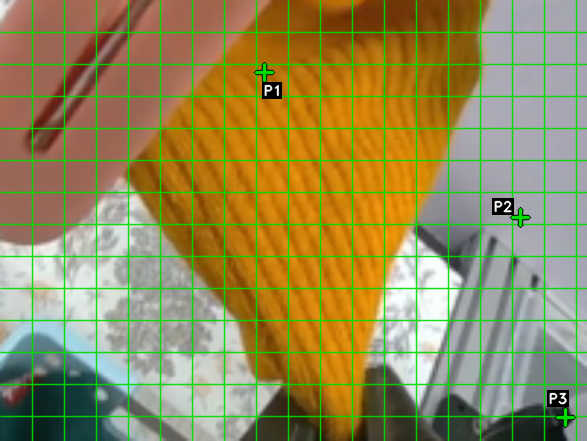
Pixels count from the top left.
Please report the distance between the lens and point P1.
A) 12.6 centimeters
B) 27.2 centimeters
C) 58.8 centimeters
A
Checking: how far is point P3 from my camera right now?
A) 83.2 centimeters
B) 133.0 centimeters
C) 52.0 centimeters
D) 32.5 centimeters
C
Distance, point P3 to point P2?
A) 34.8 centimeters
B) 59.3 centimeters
A
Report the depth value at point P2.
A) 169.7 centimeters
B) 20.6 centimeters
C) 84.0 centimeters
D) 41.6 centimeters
C
